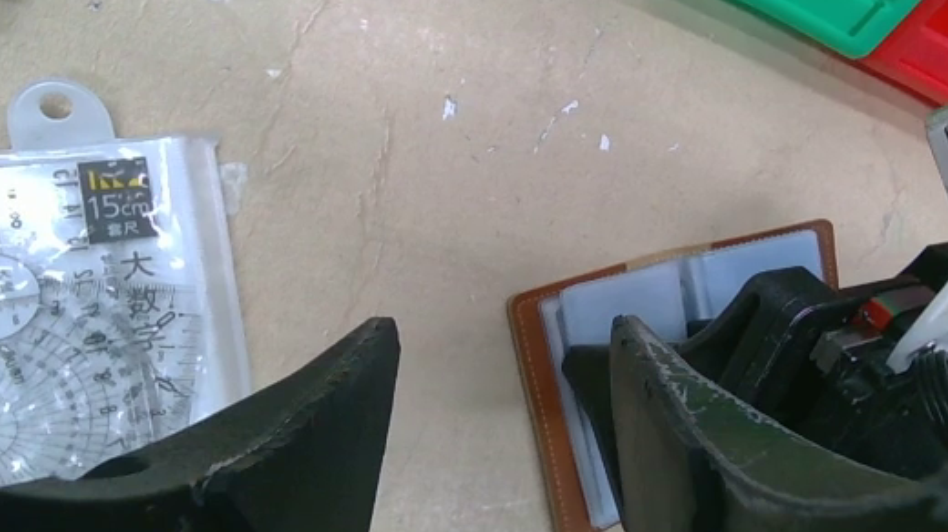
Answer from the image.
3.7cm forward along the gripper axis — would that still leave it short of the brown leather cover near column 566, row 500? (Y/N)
N
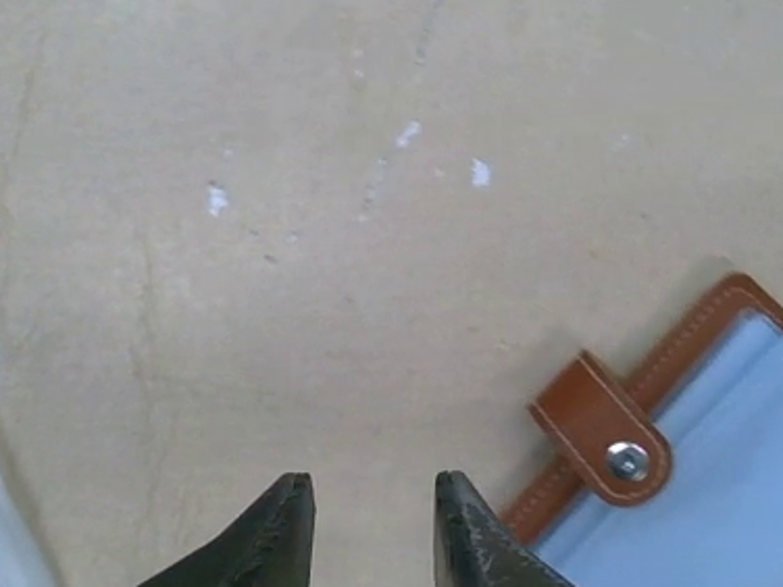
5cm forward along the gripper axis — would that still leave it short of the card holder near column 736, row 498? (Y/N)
N
